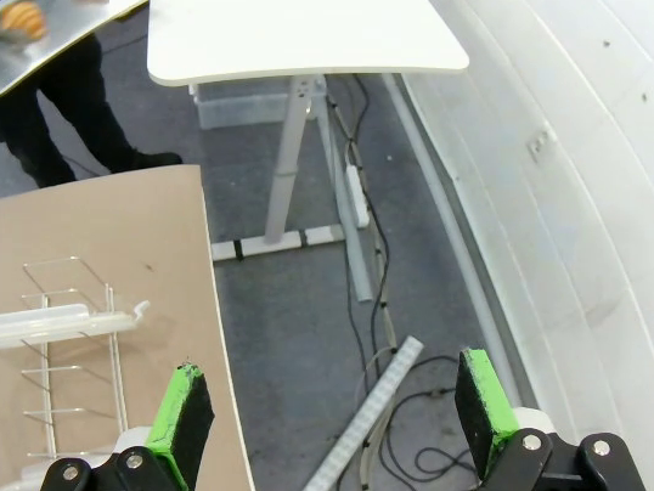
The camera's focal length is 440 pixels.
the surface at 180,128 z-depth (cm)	180.1
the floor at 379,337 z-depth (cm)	153.8
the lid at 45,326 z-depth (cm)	34.0
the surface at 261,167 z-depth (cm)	177.3
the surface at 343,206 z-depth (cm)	178.6
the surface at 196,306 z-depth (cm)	49.0
